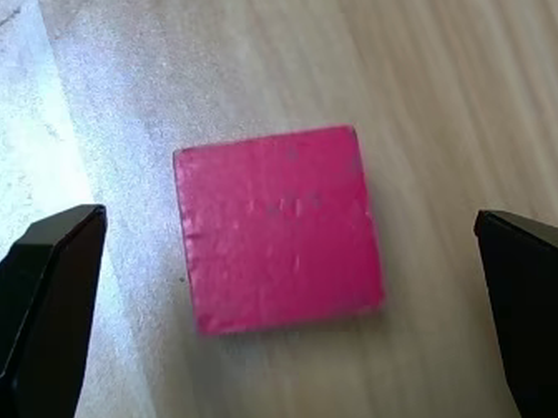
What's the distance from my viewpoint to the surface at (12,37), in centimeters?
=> 17.6 centimeters, roughly.
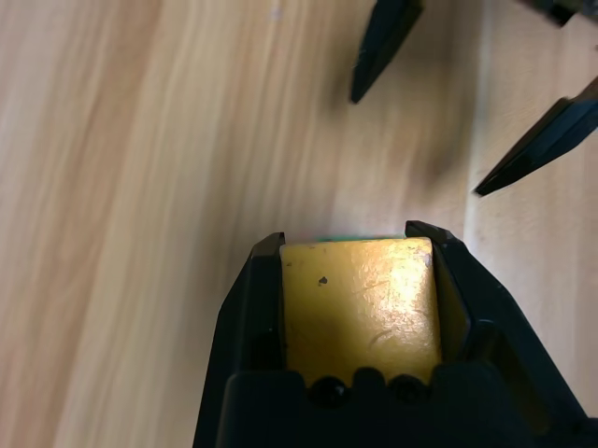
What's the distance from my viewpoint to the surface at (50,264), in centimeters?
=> 22.9 centimeters, roughly.
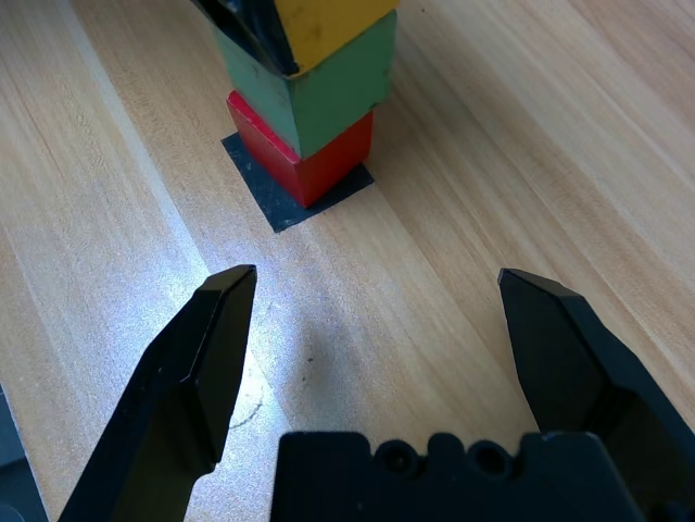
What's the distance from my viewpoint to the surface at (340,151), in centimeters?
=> 16.9 centimeters, roughly.
